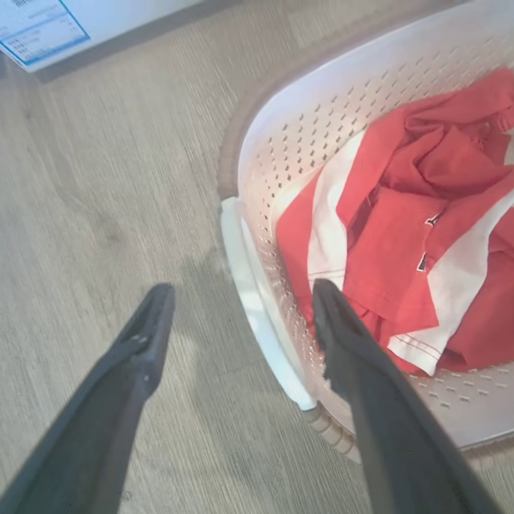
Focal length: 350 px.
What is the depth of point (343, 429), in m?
0.17
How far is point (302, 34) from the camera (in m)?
0.35
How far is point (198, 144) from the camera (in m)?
0.35
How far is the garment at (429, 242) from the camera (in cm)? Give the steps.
Real size: about 20.0 cm
Endpoints: (375, 120), (484, 366)
Size in the image = sqrt((484 - 375)^2 + (366 - 120)^2) = 269 px
Distance from the camera = focal length * real size / size in the image = 350 * 20.0 / 269 = 26.0 cm
